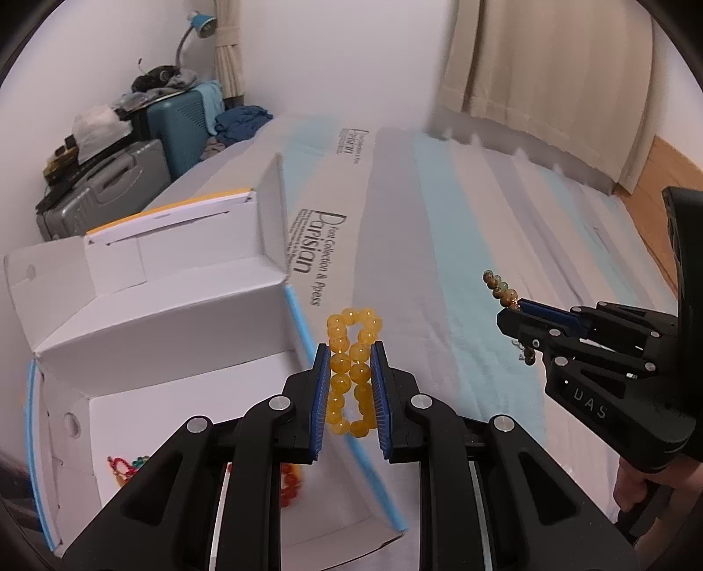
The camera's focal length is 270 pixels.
Operator: If I'm looking through this camera, how far away is the spot at pixel (394, 262)? A rough figure will do.
Robot: Approx. 46 centimetres
Operator: In terms of distance from the camera, does the spot at pixel (374, 454) exceed the spot at pixel (448, 334)? True or false?
Robot: False
Operator: Any idea how far the spot at pixel (294, 74) is from the spot at pixel (505, 271)? A rough figure will do.
Robot: Approx. 109 centimetres
